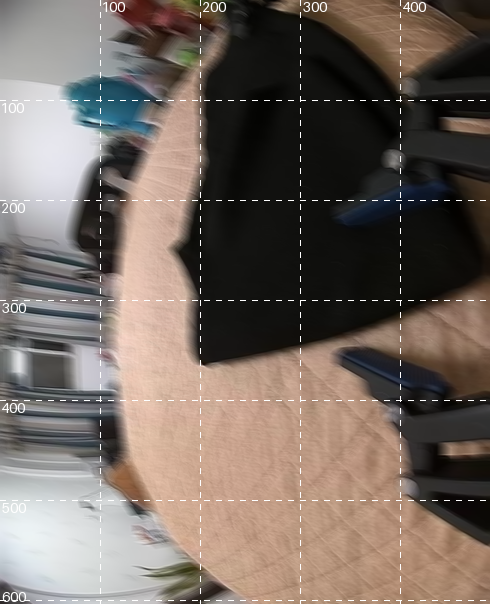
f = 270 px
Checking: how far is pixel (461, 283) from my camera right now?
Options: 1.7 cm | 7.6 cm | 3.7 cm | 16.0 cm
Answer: 7.6 cm
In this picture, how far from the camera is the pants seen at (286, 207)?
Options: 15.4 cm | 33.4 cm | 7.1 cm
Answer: 15.4 cm
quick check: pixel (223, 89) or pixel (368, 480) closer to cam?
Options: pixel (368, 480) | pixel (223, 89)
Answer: pixel (368, 480)
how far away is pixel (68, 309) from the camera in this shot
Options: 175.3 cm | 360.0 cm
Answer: 360.0 cm
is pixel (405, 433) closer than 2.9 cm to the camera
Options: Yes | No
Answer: No
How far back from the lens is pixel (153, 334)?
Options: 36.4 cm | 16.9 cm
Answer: 36.4 cm
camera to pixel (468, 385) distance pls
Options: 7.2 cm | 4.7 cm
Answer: 7.2 cm
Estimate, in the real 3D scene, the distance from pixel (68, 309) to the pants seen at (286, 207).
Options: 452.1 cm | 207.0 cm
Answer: 452.1 cm
